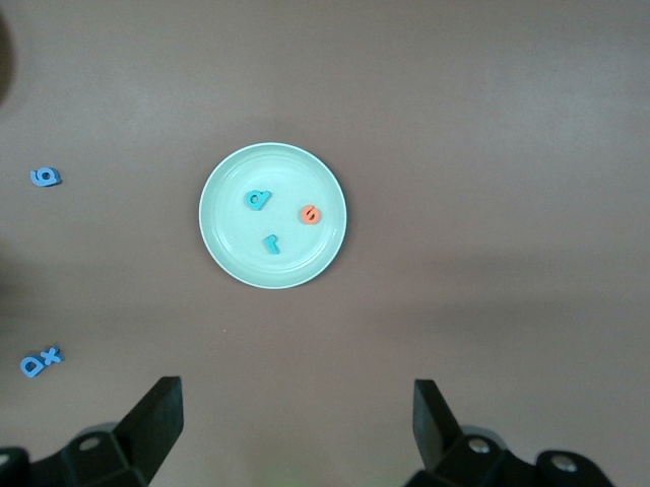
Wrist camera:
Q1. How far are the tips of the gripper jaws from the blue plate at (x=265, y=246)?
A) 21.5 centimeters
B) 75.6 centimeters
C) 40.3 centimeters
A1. C

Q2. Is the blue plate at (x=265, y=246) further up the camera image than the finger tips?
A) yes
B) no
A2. A

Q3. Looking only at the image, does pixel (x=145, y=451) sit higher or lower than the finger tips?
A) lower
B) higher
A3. A

